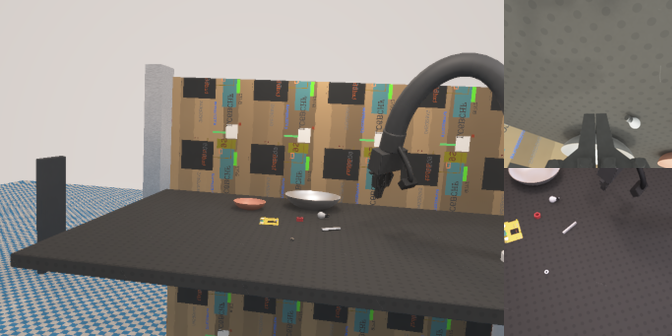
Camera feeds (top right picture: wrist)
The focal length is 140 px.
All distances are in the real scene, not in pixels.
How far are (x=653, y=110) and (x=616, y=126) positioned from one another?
0.323ft

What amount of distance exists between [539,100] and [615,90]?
0.503 ft

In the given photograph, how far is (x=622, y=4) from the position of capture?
132mm

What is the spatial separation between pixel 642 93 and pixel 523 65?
187mm

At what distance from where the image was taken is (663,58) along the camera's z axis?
171 mm

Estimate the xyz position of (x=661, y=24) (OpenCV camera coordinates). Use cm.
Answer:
(7.2, -5.9, 14.1)

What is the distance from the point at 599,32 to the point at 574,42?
3.3 centimetres

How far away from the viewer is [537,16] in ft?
0.51

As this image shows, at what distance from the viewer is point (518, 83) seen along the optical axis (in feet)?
0.83

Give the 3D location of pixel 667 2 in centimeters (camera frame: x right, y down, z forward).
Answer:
(7.1, -7.2, 12.6)

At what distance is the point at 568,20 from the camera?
6.00 inches

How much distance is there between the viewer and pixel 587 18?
0.485ft

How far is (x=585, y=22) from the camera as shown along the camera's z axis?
15.2 cm

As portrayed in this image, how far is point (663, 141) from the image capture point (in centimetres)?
35.4

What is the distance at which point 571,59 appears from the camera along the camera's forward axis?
19.4cm

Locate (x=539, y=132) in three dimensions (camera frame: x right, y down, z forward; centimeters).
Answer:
(-14.4, 14.5, 43.3)
